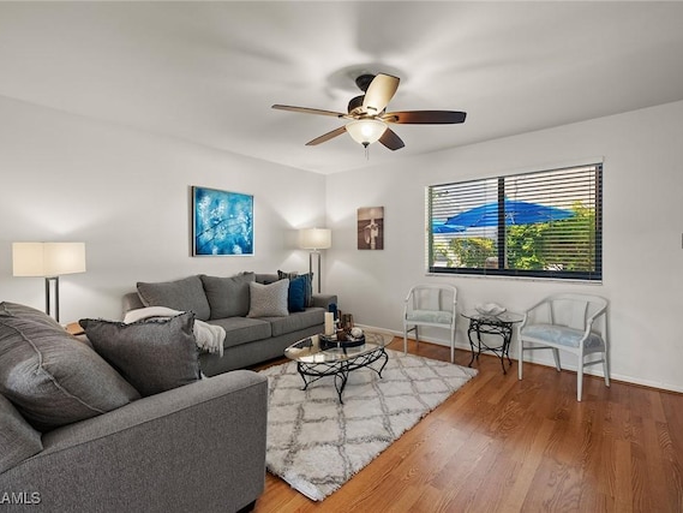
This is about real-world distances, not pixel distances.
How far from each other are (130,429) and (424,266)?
376 centimetres

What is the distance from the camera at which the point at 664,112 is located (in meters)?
2.89

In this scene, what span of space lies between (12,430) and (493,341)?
3.96 m

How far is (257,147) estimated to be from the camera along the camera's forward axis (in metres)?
4.08

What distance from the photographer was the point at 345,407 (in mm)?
2584

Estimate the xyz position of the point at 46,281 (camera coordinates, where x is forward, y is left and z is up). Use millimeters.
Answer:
(2673, 2313, -197)

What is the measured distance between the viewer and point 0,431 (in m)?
0.93

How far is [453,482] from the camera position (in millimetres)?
1806

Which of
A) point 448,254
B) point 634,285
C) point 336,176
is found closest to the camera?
point 634,285

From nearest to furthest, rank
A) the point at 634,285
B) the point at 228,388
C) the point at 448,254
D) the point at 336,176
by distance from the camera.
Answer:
the point at 228,388 < the point at 634,285 < the point at 448,254 < the point at 336,176

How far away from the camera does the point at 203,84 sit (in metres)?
2.53

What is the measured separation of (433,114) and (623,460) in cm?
238

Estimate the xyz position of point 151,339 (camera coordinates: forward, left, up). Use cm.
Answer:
(143, 80, -35)

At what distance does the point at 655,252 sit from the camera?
295 centimetres

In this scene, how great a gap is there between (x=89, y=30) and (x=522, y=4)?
2345 mm

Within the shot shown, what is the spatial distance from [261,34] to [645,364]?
4001 millimetres

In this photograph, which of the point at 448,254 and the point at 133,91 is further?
the point at 448,254

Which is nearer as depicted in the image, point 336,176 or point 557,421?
point 557,421

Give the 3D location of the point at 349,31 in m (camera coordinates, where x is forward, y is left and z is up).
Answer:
(1.92, -0.05, 1.27)

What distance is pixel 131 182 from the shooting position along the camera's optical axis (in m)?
3.45

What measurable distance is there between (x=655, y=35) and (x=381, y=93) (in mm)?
1610

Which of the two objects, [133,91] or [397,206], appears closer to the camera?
[133,91]

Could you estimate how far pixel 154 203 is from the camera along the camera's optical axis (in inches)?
143
